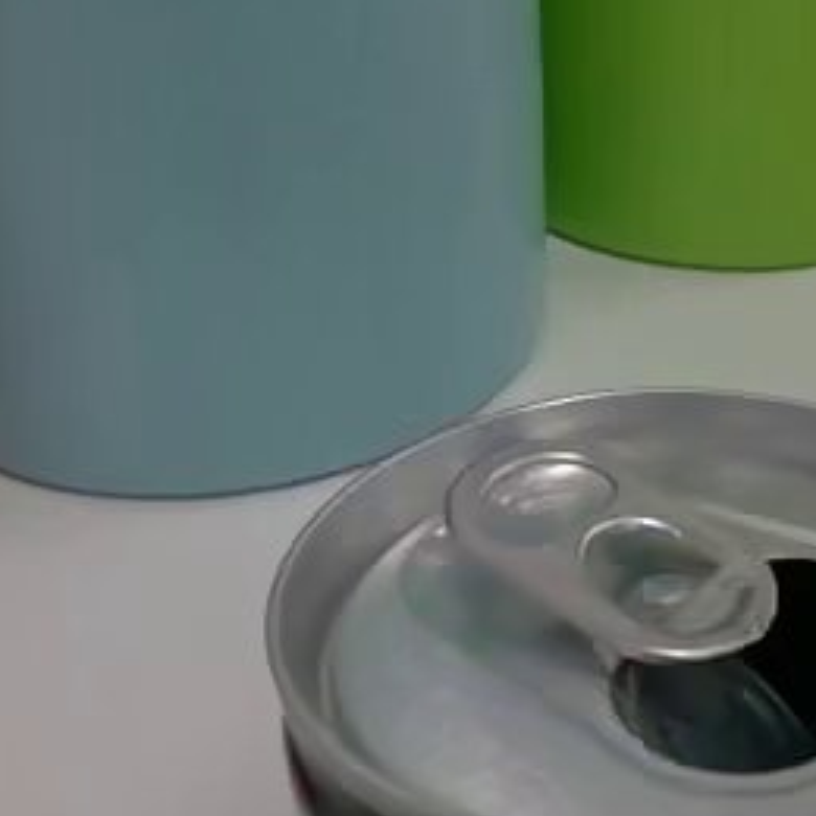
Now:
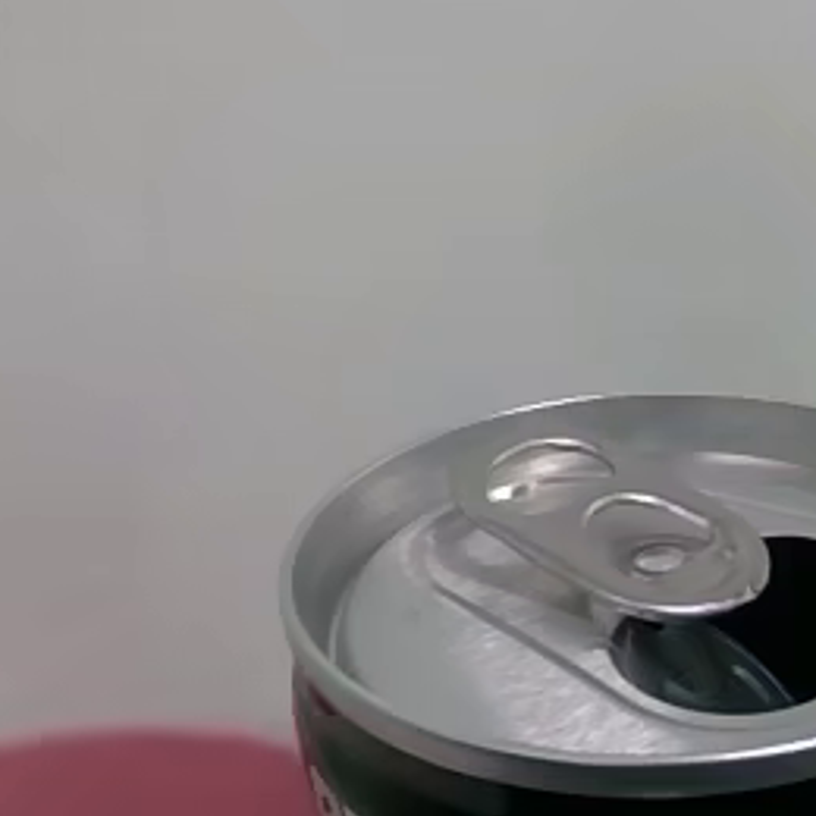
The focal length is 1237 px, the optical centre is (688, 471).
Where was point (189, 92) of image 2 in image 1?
out of view
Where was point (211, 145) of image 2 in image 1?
out of view
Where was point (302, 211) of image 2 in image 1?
out of view
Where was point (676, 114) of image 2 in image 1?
out of view
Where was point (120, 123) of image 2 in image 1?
out of view
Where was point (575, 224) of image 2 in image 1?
out of view
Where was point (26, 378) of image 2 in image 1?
out of view
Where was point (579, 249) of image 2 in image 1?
out of view
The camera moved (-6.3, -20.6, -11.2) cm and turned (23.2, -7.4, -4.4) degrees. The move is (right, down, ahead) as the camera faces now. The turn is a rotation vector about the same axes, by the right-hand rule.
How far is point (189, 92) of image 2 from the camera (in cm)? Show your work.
Match in image 1: out of view, so can't triangulate
Depth by eye ~ 34.6 cm
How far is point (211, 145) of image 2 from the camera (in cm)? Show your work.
Match in image 1: out of view, so can't triangulate
Depth by eye ~ 35.2 cm
